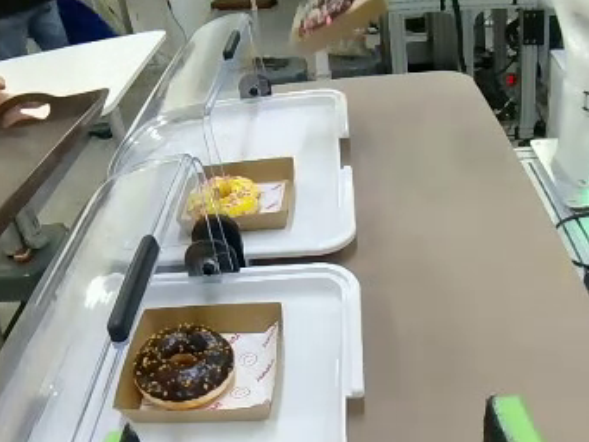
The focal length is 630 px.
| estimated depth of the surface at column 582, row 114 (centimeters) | 95.8 |
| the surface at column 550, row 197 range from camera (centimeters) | 102.5 |
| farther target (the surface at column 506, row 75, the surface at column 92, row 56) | surface at column 506, row 75 |
